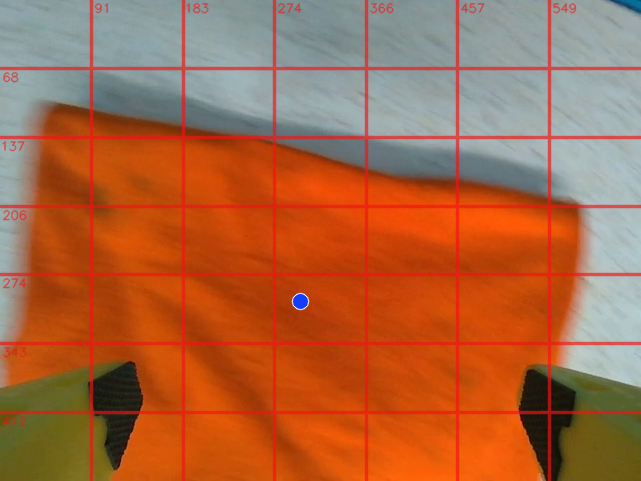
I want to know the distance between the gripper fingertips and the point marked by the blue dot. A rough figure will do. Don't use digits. Eleven centimetres
